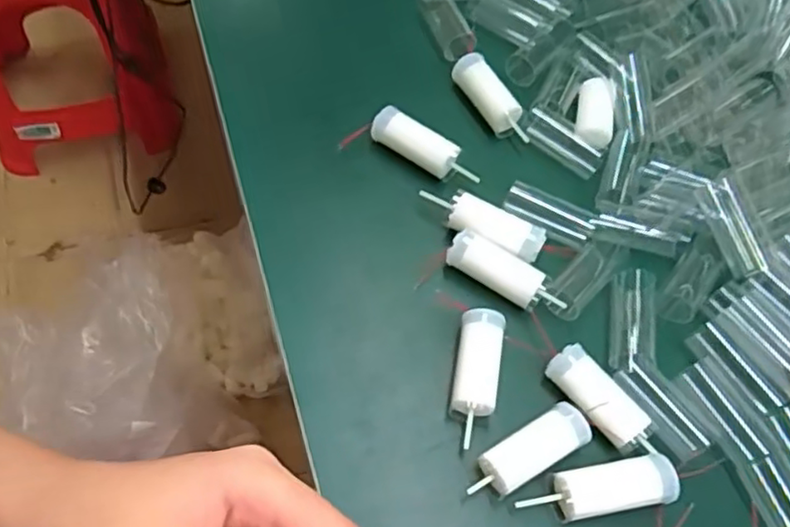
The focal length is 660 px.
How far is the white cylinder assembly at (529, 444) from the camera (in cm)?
29.2
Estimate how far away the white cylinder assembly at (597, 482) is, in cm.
28.6
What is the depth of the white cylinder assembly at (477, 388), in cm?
30.8
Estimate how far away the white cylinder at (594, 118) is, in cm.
38.8
